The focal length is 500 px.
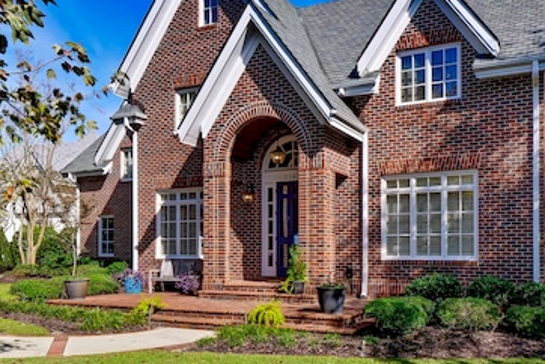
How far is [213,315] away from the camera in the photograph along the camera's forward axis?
36.5 ft

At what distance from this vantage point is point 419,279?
1133cm

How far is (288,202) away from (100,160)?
12.2m

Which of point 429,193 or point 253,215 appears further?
point 253,215

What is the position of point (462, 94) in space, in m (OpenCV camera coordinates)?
(4.70, -2.18, 11.73)

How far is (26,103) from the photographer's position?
5.39m

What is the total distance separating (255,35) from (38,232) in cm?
2017

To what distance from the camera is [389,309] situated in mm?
8734

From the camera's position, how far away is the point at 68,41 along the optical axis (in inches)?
195

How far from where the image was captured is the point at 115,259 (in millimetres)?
21594

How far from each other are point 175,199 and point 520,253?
33.3ft

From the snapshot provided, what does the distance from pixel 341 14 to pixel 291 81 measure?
19.2 feet

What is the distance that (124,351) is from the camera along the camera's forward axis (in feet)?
29.8

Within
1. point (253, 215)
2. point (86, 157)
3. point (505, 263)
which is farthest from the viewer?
point (86, 157)

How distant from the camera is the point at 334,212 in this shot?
12990 millimetres

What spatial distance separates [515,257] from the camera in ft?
35.6

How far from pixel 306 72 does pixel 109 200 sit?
1456cm

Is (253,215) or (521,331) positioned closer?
(521,331)

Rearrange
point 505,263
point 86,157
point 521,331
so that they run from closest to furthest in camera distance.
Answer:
point 521,331, point 505,263, point 86,157

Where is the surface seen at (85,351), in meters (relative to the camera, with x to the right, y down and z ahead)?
(-3.24, 2.97, 9.17)

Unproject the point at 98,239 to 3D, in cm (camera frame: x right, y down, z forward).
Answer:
(-774, 261, 2353)

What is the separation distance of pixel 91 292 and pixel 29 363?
6.53 meters
